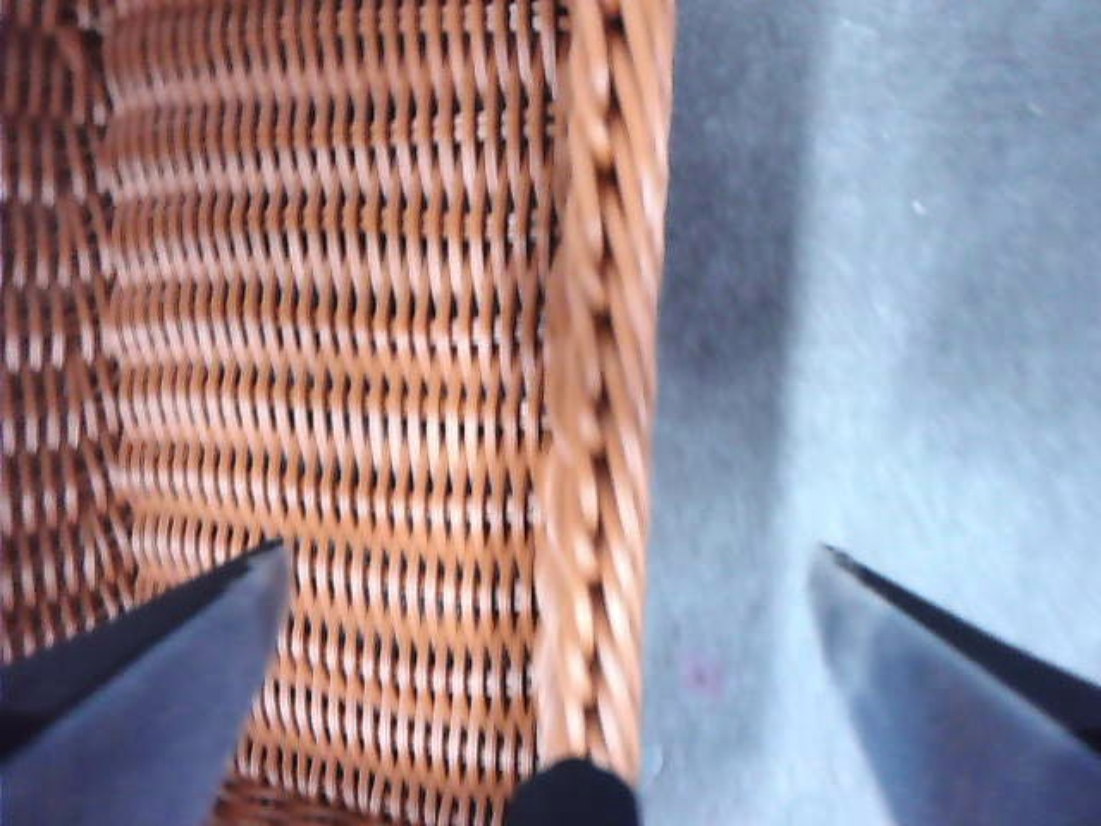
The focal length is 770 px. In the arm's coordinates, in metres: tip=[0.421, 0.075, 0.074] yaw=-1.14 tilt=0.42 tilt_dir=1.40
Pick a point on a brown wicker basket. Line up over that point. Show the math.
Brown wicker basket: at (334, 245)
Spot straight below the gripper: (563, 560)
Offset right in the image ≈ -0.072 m
Offset up in the image ≈ 0.056 m
Image right, in the arm's axes = (cos(yaw), sin(yaw)) = (cos(-1.14), sin(-1.14)) = (0.418, -0.909)
Image up, in the arm's axes = (-sin(yaw), cos(yaw)) = (0.909, 0.418)
Move = offset right × image right + offset up × image up = -0.072 × (0.418, -0.909) + 0.056 × (0.909, 0.418) = (0.021, 0.089) m
New position = tip + move = (0.421, 0.075) + (0.021, 0.089) = (0.442, 0.164) m
Distance to move = √(0.021² + 0.089²) = 0.091 m
Already lined up (within 0.02 m)? 0.091 ≥ 0.02, so no
